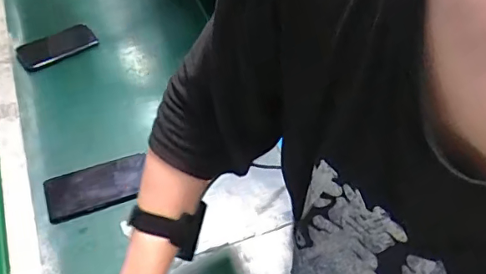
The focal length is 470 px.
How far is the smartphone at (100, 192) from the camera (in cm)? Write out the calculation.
Edge pixels: (45, 202), (141, 175)
True size across the line of sight ≈ 15.5 cm
Apparent size = √((141 - 45)² + (202 - 175)²) = 100 px
Depth = focal length × true size / apparent size = 470 × 15.5 / 100 = 72.8 cm
